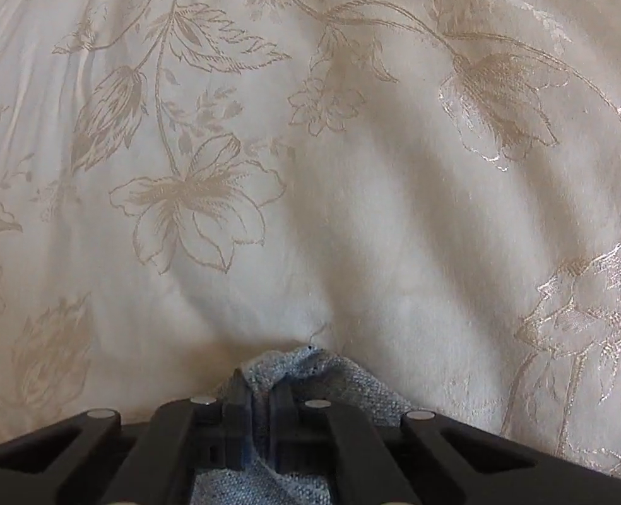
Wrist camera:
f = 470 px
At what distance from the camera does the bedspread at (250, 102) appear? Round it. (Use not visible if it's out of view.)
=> About 0.19 metres
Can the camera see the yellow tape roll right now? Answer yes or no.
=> No
